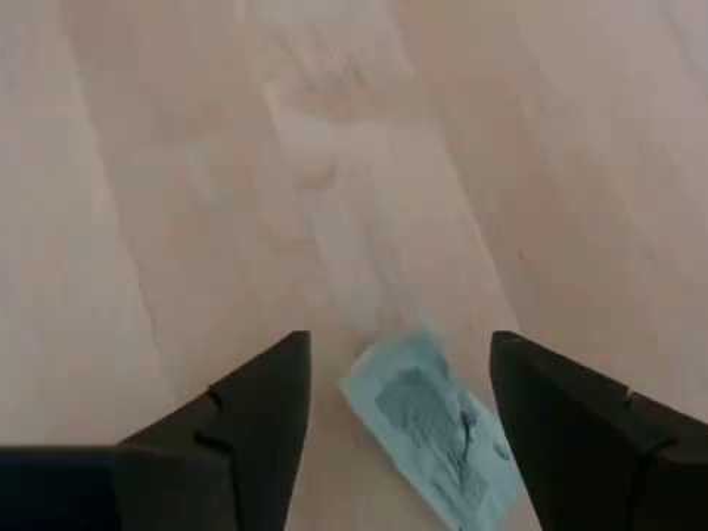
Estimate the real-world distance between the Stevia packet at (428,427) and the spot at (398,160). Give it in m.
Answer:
about 0.076 metres
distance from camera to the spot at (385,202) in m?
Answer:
about 0.138 metres
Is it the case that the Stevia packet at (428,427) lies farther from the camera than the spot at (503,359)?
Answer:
yes
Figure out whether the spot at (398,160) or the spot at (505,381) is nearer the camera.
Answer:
the spot at (505,381)
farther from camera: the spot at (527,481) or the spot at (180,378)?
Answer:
the spot at (180,378)
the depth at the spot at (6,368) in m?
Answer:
about 0.117 metres
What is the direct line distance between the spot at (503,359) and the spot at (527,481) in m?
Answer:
about 0.023 metres
